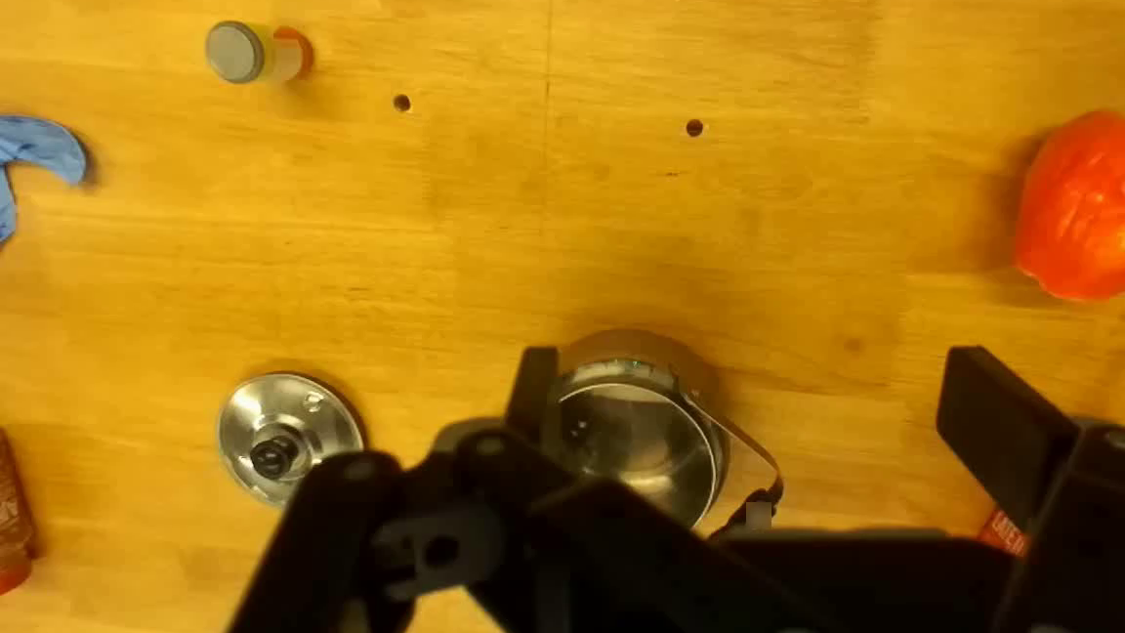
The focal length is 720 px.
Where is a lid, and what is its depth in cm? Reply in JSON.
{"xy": [231, 45], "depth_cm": 32.8}
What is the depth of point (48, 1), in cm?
39.2
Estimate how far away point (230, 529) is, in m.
0.48
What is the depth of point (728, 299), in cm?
39.9
